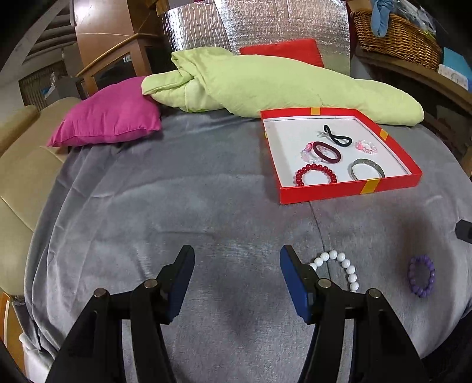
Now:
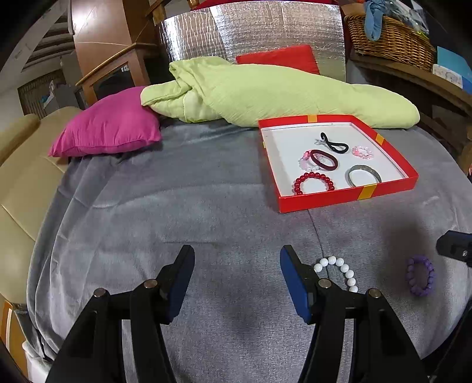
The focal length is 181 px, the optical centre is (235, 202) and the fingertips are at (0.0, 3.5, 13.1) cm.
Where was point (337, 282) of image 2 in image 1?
[338, 279]
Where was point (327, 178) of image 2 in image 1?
[330, 170]
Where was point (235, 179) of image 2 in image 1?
[235, 169]
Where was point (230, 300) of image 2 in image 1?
[226, 293]
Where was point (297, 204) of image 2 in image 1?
[298, 195]
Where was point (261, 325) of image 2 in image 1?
[258, 320]
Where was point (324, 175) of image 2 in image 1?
[327, 167]
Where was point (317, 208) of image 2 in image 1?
[319, 200]
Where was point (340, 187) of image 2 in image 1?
[343, 180]
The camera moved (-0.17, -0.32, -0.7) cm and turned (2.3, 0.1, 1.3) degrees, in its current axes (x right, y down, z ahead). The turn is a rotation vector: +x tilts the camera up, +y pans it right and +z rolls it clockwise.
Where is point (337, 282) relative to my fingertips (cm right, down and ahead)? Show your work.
In image 1: (338, 279)
Lens distortion: too large to triangulate
Estimated depth ≈ 15.5 cm
Right of the camera ≈ 10.7 cm
Down from the camera ≈ 8.4 cm
Offset = (right, down, depth) − fingertips = (10.7, 8.4, 15.5) − (0.0, 3.5, 13.1) = (10.7, 4.9, 2.4) cm
Between the fingers? no
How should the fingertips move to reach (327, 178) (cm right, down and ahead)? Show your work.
In image 1: (330, 170)
Lens distortion: too large to triangulate
Estimated depth ≈ 25.0 cm
Right of the camera ≈ 14.1 cm
Down from the camera ≈ -3.7 cm
Offset = (right, down, depth) − fingertips = (14.1, -3.7, 25.0) − (0.0, 3.5, 13.1) = (14.1, -7.2, 11.9) cm
Between the fingers? no
